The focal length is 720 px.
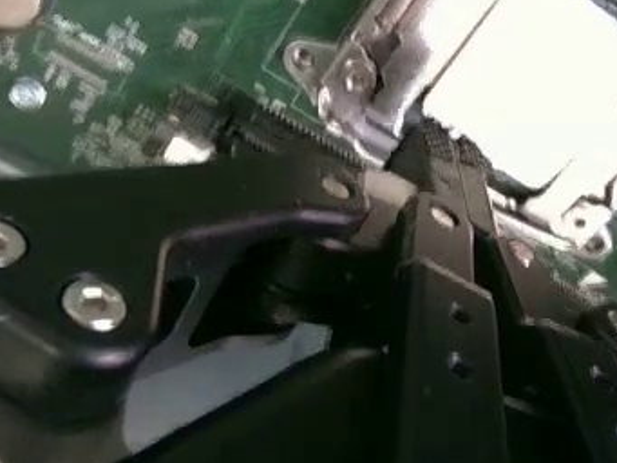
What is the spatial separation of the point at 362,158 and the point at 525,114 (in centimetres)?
4.2

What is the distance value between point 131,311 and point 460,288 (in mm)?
45

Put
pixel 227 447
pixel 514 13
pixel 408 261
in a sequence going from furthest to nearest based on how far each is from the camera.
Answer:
pixel 514 13, pixel 408 261, pixel 227 447

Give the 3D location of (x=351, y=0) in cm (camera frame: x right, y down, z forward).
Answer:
(1.0, -5.3, 16.3)

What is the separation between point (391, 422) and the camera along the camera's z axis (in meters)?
0.072

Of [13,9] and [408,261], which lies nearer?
[408,261]

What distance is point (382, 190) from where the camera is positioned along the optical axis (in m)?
0.125

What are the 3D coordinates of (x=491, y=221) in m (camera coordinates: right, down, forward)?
(0.033, -0.002, 0.128)

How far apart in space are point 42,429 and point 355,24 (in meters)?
0.118

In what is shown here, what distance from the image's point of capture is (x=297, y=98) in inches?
6.99

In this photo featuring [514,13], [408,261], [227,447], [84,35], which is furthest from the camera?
[84,35]

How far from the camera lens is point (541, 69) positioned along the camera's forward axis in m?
0.158

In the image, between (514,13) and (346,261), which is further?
(514,13)

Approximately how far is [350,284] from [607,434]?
0.147 ft

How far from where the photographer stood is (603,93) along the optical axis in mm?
160

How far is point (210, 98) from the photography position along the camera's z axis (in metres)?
0.175

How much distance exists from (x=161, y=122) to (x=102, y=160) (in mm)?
21

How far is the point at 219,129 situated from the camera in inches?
6.68

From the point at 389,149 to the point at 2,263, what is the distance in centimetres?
12.1

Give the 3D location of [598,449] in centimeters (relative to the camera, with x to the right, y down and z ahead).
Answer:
(3.2, 2.4, 7.6)

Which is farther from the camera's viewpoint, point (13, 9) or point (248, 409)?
point (13, 9)

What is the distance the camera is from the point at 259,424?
7.2 centimetres

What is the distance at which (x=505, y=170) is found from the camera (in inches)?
6.87
